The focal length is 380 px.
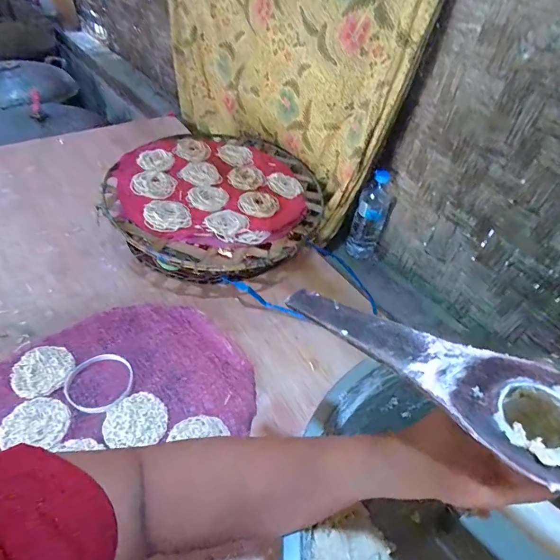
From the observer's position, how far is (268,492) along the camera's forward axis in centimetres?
28.4

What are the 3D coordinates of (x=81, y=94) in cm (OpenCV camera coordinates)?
(-88.8, -82.7, 169.1)

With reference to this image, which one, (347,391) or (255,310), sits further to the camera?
(255,310)

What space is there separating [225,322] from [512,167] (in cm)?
52.6

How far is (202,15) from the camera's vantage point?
855 mm

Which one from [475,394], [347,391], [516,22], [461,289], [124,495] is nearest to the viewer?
[475,394]

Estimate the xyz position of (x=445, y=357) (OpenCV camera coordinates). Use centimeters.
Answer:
(10.1, 4.7, 23.0)

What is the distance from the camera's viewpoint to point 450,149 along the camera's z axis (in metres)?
0.675

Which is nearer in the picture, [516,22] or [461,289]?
[516,22]

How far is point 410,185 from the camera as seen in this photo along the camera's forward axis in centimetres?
77.4

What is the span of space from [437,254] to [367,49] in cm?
41.2

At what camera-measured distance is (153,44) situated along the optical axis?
182.7cm

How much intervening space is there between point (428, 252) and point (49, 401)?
0.728 metres

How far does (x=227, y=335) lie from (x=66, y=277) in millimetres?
324

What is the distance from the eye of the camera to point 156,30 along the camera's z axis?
1680 millimetres

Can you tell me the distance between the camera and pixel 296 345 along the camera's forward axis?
0.625 meters

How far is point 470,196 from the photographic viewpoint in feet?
2.235

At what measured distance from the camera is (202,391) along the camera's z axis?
55.4 cm

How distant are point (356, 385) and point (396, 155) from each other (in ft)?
1.800

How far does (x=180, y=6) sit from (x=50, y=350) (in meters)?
0.863

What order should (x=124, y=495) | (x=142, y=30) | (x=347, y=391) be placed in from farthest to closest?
(x=142, y=30), (x=347, y=391), (x=124, y=495)

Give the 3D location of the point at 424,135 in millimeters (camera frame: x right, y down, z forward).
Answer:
(269, -269, 705)
